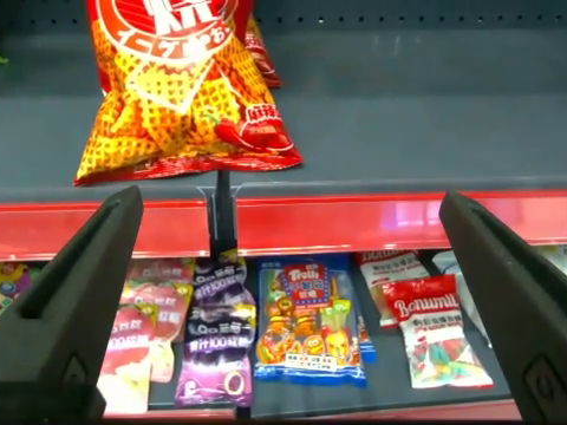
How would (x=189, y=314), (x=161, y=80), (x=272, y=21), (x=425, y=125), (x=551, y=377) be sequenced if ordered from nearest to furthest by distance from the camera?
(x=551, y=377), (x=161, y=80), (x=425, y=125), (x=272, y=21), (x=189, y=314)

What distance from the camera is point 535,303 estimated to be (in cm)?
8.5

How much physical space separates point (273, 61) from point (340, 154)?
16.6 centimetres

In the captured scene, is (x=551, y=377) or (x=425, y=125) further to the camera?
(x=425, y=125)

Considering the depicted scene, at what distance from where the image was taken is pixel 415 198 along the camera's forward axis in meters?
0.270

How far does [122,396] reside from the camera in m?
0.514

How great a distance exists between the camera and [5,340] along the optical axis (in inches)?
2.59

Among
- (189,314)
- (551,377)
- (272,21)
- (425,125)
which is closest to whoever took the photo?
(551,377)

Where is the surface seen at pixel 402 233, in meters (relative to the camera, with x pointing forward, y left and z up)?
(0.275, -0.082, -0.015)

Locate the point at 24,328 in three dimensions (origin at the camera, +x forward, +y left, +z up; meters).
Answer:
(0.068, 0.048, -0.022)

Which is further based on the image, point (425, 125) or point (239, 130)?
point (425, 125)

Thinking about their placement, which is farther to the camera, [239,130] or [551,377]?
[239,130]

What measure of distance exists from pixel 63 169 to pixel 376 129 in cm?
24.3

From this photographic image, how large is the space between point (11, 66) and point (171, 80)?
0.267 meters

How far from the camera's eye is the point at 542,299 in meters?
0.086

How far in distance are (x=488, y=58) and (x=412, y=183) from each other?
255 millimetres

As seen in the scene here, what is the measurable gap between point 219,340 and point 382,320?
0.900ft

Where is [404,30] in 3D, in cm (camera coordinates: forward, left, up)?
(48.4, -14.7, 22.3)

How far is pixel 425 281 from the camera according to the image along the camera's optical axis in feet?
2.231

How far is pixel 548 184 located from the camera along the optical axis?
288 millimetres

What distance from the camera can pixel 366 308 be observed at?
0.673m

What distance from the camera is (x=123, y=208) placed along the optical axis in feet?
0.347
